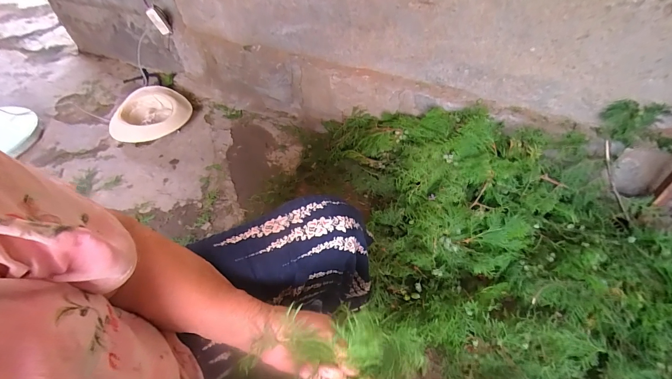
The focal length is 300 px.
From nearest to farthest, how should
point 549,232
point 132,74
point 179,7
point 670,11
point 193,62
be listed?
point 670,11
point 549,232
point 179,7
point 193,62
point 132,74

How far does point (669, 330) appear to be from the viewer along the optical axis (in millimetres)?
606

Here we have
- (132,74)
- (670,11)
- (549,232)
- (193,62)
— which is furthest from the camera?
(132,74)

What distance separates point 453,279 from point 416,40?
646 mm

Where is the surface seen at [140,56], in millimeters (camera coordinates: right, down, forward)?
(-900, -610, 1373)

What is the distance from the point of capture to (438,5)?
0.740m

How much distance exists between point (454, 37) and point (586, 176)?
493mm

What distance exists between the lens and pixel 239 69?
113.8cm

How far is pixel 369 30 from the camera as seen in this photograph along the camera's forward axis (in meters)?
0.831

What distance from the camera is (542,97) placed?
786 mm

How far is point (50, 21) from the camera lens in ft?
6.119

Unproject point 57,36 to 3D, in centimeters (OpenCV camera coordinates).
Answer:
(-153.5, -84.3, 164.2)

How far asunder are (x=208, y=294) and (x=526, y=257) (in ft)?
2.400

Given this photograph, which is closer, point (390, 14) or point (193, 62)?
point (390, 14)

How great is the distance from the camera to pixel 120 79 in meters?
1.407

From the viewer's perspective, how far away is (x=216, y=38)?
1110mm

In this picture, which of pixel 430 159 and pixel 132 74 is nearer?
pixel 430 159

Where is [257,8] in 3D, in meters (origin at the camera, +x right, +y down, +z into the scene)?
(-0.261, -0.596, 0.986)

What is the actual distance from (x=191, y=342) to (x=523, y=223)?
2.370 ft

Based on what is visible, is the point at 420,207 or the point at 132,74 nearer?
the point at 420,207

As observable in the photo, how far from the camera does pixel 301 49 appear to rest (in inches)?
39.91

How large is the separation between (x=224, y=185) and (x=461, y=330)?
31.51 inches

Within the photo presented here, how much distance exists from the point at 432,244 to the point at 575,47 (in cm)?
56.8
